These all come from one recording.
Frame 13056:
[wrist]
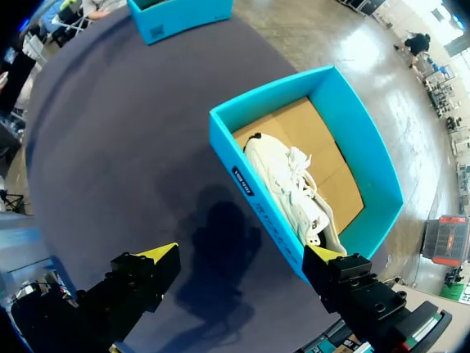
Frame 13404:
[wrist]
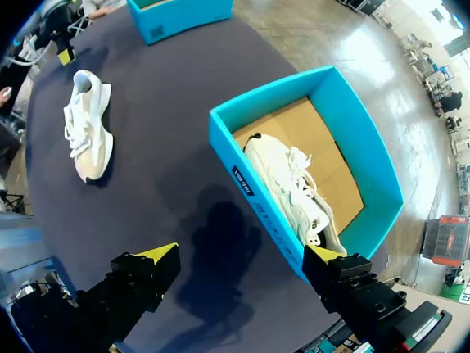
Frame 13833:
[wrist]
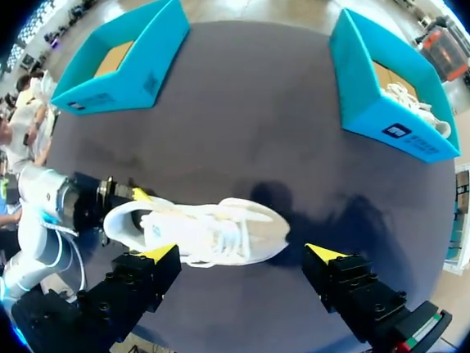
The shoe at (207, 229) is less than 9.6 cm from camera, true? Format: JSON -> {"estimate": false}
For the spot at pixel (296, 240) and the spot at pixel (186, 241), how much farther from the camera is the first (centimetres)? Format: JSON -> {"estimate_cm": 7.4}
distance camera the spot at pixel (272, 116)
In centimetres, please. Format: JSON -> {"estimate_cm": 31.1}
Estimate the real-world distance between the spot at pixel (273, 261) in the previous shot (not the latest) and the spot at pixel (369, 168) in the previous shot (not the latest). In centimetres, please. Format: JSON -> {"estimate_cm": 32.6}
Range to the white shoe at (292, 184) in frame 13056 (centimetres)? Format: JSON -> {"estimate_cm": 27.3}
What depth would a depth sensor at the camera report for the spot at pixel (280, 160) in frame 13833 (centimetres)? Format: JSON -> {"estimate_cm": 30.0}
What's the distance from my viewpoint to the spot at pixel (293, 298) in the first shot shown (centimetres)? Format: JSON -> {"estimate_cm": 34.0}
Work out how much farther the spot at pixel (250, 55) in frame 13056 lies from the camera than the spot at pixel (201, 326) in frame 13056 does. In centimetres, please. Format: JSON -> {"estimate_cm": 10.3}
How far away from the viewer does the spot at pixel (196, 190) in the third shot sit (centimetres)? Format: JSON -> {"estimate_cm": 30.8}
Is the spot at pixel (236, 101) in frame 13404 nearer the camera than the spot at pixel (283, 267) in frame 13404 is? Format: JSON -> {"estimate": true}
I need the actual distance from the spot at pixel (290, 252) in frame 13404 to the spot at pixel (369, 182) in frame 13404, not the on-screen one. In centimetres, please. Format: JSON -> {"estimate_cm": 28.6}
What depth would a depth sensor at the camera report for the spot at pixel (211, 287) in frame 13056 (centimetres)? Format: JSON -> {"estimate_cm": 32.3}
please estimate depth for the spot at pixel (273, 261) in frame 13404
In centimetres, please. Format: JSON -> {"estimate_cm": 34.7}
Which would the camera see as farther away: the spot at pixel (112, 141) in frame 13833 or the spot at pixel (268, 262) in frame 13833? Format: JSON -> {"estimate": "spot at pixel (112, 141) in frame 13833"}
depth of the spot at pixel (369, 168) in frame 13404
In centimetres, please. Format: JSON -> {"estimate_cm": 33.1}
